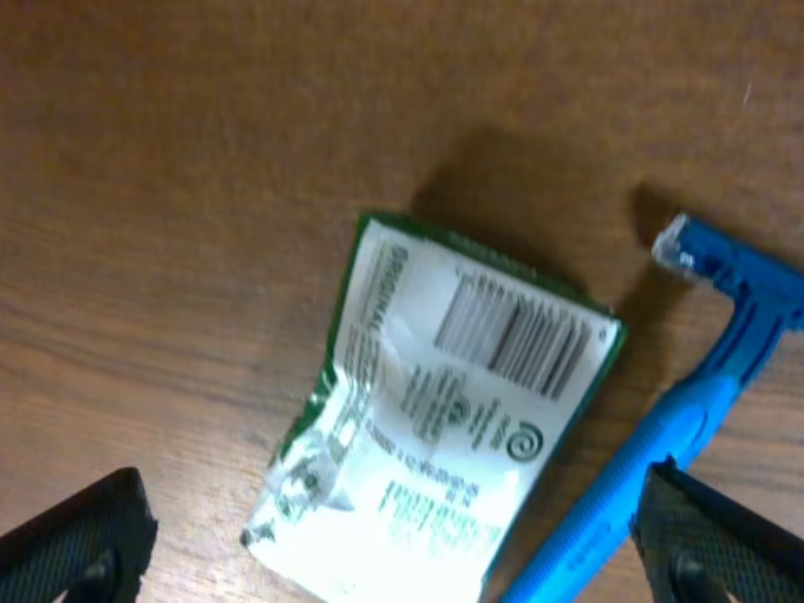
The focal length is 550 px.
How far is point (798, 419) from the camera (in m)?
0.113
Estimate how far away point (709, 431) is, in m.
0.103
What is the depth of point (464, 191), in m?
0.128
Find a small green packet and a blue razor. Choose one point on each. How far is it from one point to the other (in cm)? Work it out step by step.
Small green packet: pixel (473, 349), depth ≈ 10.1 cm
Blue razor: pixel (786, 302), depth ≈ 10.1 cm
Difference in the image plane ≈ 5.9 cm
Depth difference = 10.1 - 10.1 = 0.0 cm
Straight-line distance = √(difference in the image plane² + depth difference²) = √(5.9² + 0.0²) = 5.9 cm
